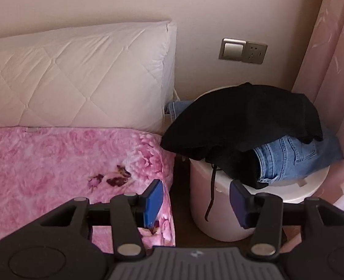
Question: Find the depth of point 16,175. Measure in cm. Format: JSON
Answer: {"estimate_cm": 57.5}

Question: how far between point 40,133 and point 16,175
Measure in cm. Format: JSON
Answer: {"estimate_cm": 17.0}

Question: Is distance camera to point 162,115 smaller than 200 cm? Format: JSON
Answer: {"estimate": true}

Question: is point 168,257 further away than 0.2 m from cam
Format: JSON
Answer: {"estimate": false}

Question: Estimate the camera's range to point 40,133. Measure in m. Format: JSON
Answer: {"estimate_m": 0.683}

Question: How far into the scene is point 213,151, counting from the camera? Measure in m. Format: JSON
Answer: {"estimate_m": 0.532}

